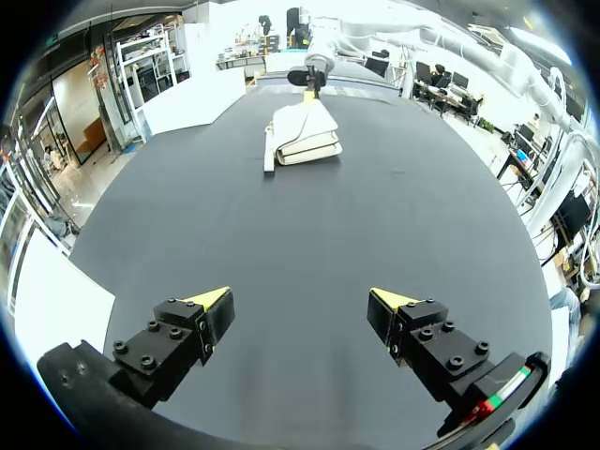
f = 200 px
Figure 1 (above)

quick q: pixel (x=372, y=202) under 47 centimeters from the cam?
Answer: Yes.
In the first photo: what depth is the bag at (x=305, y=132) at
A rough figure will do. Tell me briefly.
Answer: Roughly 37 centimeters from the viewpoint.
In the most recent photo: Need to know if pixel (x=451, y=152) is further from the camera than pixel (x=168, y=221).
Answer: Yes.
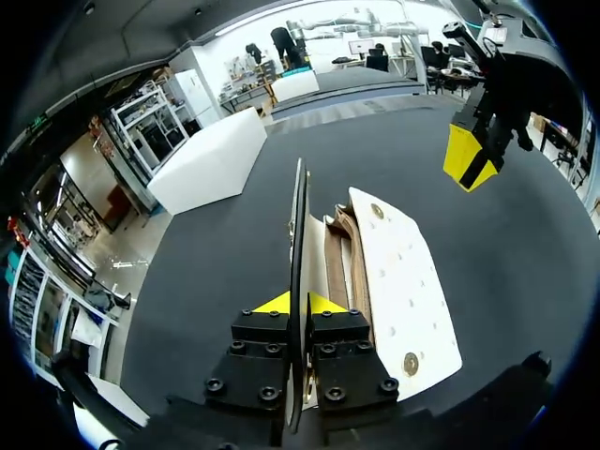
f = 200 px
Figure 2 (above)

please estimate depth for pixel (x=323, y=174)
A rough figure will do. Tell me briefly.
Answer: Estimated at 45 centimeters.
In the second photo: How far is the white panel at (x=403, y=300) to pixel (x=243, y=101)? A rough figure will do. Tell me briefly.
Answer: About 565 centimeters, straight-line.
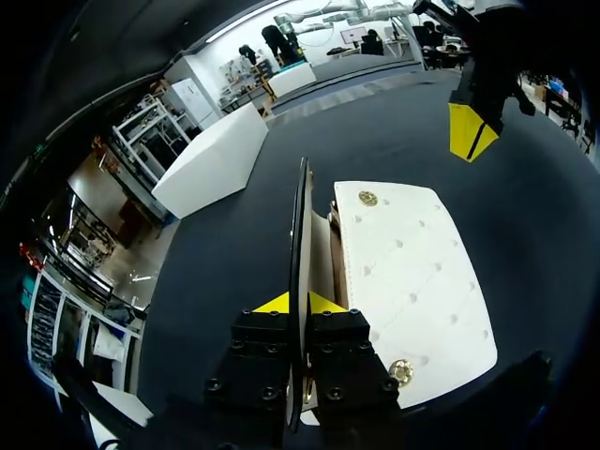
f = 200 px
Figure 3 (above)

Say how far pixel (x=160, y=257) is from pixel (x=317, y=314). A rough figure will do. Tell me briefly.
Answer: Best guess: 302 centimeters.
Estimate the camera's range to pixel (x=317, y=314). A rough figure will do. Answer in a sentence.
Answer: I'd say 9 centimeters.
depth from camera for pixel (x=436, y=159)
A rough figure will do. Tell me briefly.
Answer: About 27 centimeters from the camera.
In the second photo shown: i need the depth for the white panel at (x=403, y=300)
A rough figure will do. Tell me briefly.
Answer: Estimated at 13 centimeters.
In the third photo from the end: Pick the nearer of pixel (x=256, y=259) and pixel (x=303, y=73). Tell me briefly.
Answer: Should be pixel (x=256, y=259).
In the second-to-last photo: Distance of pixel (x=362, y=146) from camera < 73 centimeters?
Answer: Yes.
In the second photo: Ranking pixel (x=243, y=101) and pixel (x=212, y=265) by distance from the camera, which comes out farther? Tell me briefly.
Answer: Probably pixel (x=243, y=101).
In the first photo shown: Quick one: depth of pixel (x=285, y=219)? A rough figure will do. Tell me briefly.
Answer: Depth: 32 centimeters.
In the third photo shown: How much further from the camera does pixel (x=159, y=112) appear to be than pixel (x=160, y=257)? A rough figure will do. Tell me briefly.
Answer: Looks like 47 centimeters.
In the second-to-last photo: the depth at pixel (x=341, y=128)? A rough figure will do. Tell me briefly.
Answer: 60 centimeters, roughly.
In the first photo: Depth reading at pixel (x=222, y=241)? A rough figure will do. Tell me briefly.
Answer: 29 centimeters, roughly.
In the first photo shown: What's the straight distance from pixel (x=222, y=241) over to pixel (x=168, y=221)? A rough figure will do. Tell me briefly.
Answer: approx 13 centimeters
